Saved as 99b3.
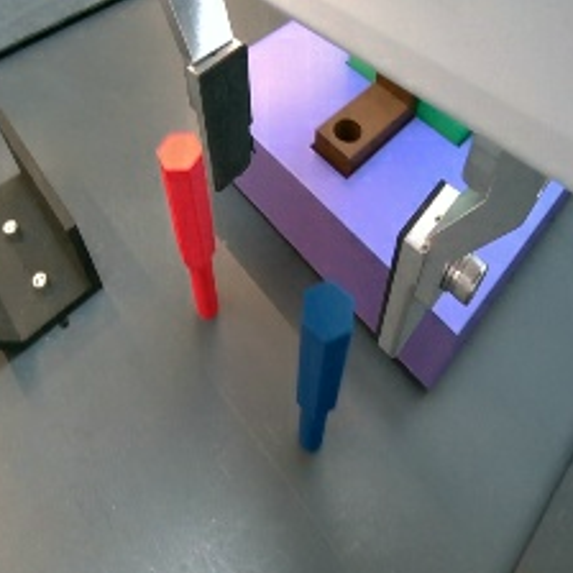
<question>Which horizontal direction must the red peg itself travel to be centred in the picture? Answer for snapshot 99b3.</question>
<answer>Right.</answer>
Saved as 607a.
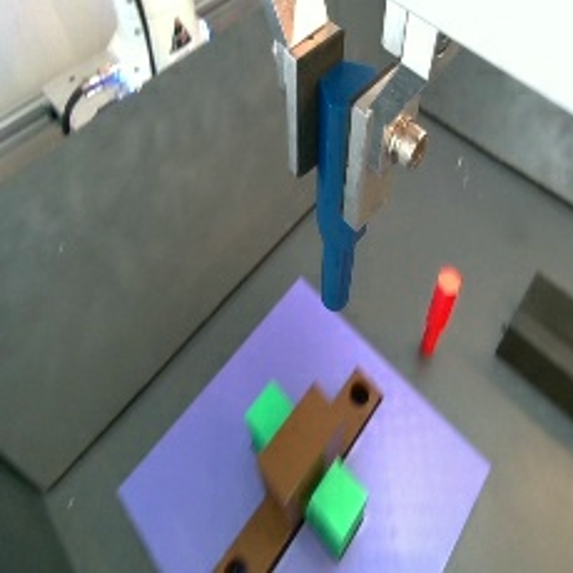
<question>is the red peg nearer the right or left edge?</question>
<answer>Right.</answer>
